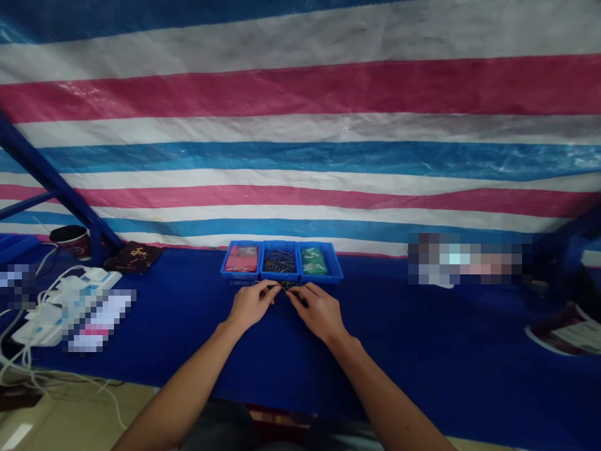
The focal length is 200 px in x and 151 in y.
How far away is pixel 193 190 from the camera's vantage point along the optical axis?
0.444 meters

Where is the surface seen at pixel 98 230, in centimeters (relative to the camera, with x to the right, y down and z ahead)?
(-60.1, 2.1, 45.8)

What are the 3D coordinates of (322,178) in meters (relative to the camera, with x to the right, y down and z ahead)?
(0.043, -0.135, 0.456)

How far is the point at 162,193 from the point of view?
0.426 meters

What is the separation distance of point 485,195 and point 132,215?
848 mm

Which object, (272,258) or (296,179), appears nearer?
(296,179)

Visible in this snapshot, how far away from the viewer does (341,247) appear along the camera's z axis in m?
0.622

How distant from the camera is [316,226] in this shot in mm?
578

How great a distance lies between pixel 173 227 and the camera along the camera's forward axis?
0.507m

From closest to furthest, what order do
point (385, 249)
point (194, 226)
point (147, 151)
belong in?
point (147, 151)
point (194, 226)
point (385, 249)

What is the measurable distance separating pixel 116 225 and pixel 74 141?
306mm

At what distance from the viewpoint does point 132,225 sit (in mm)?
485

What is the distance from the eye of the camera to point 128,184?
15.46 inches

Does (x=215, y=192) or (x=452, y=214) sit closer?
(x=215, y=192)

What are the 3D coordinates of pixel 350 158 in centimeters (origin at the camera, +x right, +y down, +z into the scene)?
(9.3, -17.5, 42.4)

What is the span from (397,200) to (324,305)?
344mm

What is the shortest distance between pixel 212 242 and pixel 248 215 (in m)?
0.167

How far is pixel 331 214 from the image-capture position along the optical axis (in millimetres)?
557

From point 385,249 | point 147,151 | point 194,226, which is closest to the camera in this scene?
point 147,151

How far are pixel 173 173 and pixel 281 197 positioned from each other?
0.277 meters

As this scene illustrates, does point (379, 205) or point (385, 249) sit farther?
point (385, 249)

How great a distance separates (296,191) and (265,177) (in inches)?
3.40

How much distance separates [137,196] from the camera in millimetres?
412
